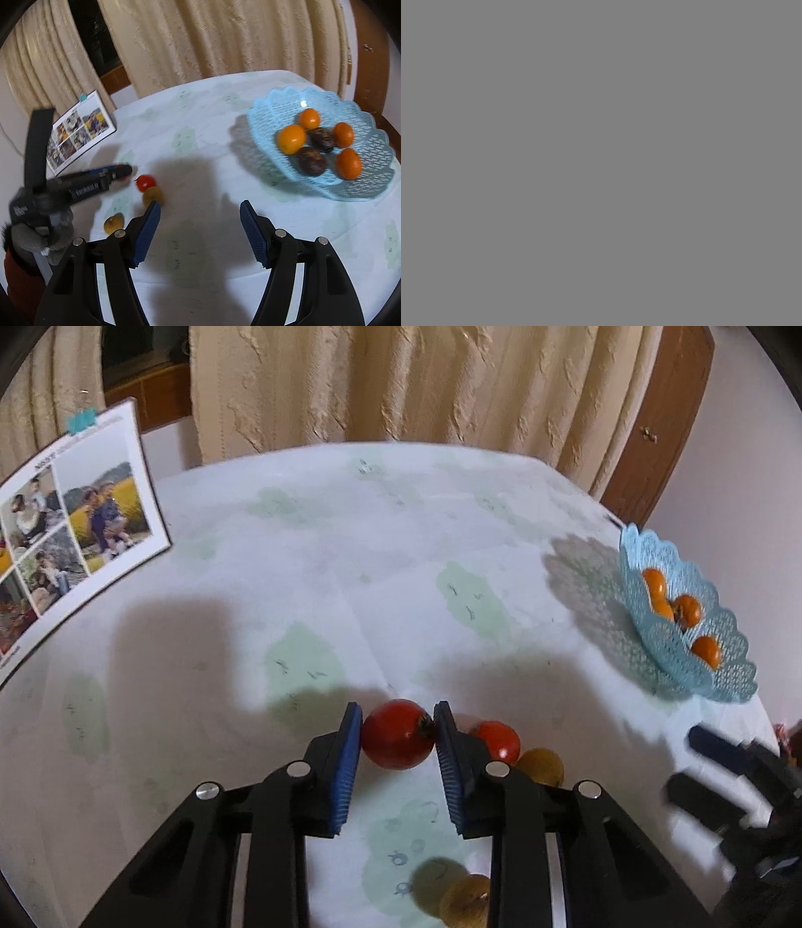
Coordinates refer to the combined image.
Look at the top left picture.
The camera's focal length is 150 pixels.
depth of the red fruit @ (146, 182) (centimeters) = 19.4
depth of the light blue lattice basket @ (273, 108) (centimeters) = 20.4
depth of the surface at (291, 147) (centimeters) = 16.1
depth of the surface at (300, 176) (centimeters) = 15.3
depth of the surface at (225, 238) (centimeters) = 13.8
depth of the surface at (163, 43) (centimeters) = 43.7
